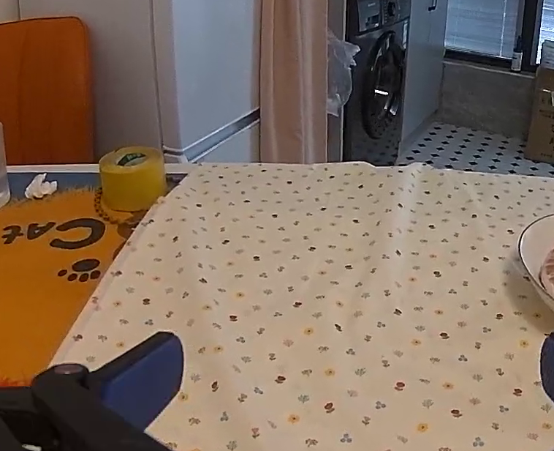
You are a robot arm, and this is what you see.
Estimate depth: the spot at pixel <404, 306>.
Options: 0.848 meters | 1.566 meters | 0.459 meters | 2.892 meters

0.459 meters

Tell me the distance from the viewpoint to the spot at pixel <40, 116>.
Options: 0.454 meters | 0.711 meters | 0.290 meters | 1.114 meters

1.114 meters

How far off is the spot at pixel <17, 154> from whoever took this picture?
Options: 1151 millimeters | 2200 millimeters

1151 millimeters

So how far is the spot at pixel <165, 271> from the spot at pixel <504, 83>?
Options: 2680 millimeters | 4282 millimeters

2680 millimeters

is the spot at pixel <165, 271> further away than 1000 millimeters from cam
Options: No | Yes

No

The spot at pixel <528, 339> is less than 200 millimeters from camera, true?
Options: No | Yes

No

